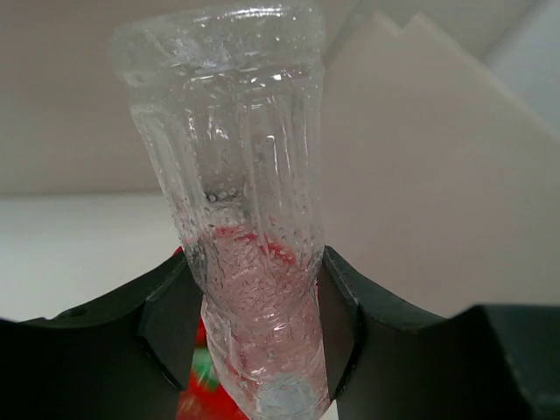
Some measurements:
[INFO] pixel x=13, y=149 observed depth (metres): 0.508
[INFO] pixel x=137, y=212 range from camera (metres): 0.670
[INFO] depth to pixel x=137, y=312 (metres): 0.077
